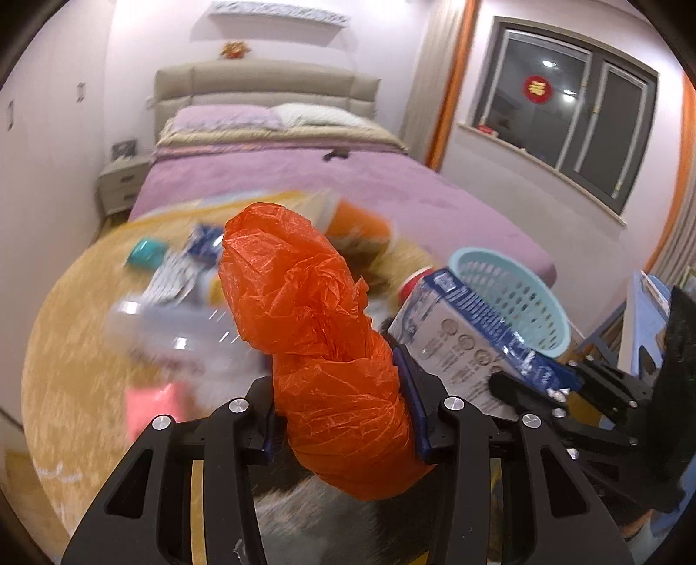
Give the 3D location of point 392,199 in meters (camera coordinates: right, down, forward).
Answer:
(0.183, -0.367, 1.052)

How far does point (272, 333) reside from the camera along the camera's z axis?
3.25 inches

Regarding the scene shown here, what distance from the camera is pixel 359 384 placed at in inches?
3.25

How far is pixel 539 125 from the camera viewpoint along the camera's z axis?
1.391 meters

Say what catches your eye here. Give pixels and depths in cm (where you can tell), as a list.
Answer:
- crumpled orange plastic bag [300, 304]: 8.7 cm
- clear bottle [174, 326]
- basket [522, 304]: 49.7 cm
- purple bed [348, 174]: 120.7 cm
- carton [461, 335]: 15.9 cm
- round yellow rug [74, 313]

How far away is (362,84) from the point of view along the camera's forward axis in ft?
6.170

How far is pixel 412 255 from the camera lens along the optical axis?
374 millimetres

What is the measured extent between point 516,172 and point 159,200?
2253 mm

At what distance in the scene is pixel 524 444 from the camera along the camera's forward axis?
0.054m

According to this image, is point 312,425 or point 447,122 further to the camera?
point 447,122

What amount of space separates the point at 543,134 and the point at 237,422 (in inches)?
93.48

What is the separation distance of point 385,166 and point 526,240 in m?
0.893

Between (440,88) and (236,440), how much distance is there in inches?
106.18

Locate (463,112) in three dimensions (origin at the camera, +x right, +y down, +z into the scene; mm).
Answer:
(1033, -1574, 1849)

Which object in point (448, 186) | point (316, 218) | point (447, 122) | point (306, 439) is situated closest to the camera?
point (306, 439)

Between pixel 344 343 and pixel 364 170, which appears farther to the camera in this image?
pixel 364 170

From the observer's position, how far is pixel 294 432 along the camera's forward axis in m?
0.078

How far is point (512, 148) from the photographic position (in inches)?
62.39
